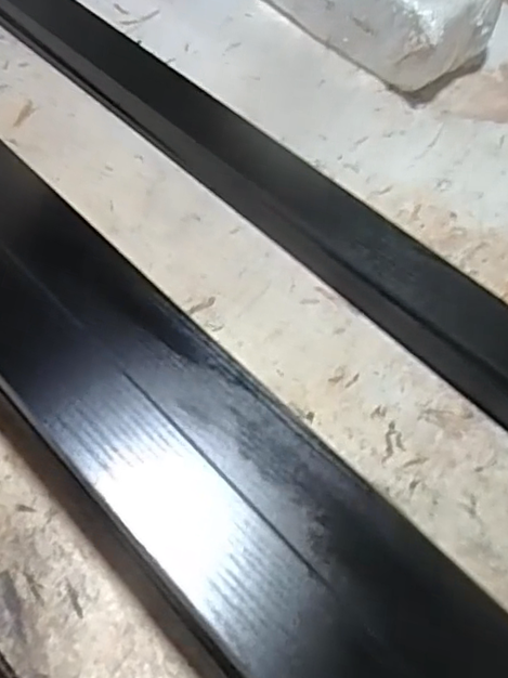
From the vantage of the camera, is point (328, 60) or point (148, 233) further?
point (328, 60)

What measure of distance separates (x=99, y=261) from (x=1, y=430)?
145mm

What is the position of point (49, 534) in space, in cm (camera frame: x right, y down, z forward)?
(-13.4, 12.5, 44.6)

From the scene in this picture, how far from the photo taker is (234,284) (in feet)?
1.83

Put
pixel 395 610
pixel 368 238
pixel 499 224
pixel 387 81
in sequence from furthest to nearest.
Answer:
pixel 387 81 → pixel 499 224 → pixel 368 238 → pixel 395 610

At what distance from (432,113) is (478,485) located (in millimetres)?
381

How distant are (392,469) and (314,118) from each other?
35.8 cm

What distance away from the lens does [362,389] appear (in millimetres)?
526

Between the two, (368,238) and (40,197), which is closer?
(40,197)

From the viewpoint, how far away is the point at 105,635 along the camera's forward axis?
1.398 ft

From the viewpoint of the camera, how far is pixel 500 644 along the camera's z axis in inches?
14.14

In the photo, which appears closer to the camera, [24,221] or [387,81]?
[24,221]

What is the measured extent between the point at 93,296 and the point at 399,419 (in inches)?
9.72

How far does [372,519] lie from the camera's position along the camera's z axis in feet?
1.24

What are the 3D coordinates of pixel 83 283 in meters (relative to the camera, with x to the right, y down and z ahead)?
(-0.111, -0.037, 0.422)

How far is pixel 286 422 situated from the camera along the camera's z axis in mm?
397

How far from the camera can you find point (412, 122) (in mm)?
664

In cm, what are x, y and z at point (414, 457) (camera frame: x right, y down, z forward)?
(11.4, 8.2, 50.6)

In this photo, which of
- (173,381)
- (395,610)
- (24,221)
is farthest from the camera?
(24,221)

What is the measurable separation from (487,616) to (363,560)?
6.7cm

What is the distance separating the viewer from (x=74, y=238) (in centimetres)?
43.8

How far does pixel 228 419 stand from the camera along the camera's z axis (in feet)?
1.29

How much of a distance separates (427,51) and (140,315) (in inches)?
16.14
